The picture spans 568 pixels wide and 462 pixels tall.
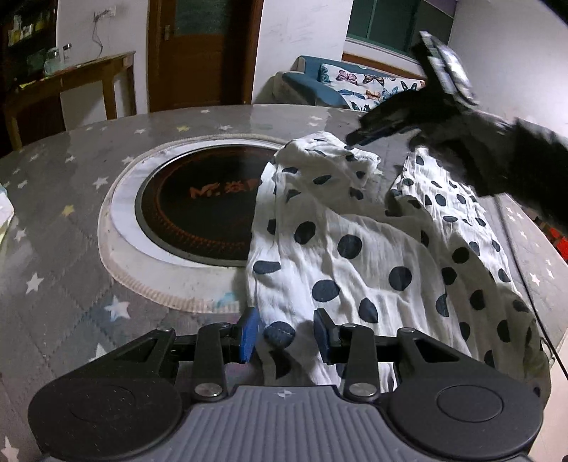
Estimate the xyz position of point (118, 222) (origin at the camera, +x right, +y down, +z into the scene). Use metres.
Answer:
(-0.173, -0.028, 0.233)

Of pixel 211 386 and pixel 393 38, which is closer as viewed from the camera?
pixel 211 386

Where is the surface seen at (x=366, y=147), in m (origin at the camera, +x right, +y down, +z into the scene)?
(0.146, -0.184, 0.437)

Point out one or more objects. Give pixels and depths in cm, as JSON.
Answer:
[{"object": "dark glove", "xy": [458, 139], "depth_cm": 21.9}, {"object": "round table", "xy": [64, 249], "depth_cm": 19.3}]

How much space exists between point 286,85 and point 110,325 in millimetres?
1969

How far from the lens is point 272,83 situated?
1926 millimetres

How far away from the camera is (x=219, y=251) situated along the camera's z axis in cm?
22.4

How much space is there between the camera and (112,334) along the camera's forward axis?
0.151m

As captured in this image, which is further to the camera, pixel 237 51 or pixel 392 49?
pixel 392 49

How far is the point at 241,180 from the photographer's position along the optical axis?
0.308 m

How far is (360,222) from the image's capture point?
22.3 cm

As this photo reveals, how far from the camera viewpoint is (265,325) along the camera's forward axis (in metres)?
0.164

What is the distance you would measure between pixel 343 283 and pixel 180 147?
31.6cm

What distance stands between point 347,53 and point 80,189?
2887 mm

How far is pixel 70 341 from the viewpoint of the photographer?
0.450ft

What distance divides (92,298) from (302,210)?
19.9 centimetres

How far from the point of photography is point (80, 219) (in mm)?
224

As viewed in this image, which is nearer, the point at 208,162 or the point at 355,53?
the point at 208,162
